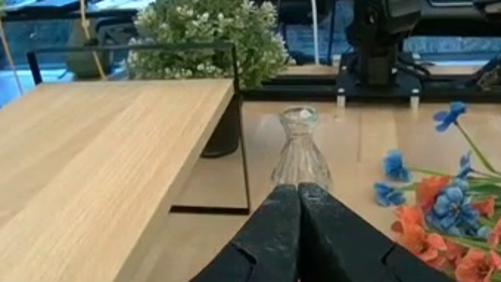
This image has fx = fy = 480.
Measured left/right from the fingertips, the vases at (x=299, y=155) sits 4.3 cm to the right.
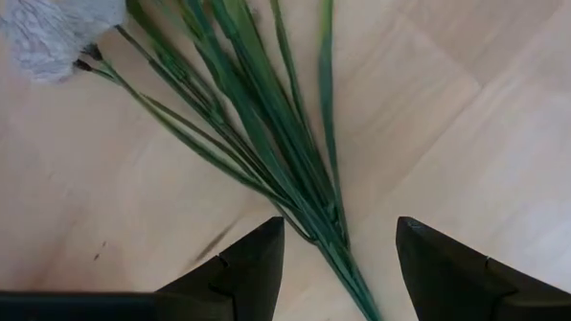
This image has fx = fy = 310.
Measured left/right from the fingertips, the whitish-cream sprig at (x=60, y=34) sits 10.4 cm to the left.
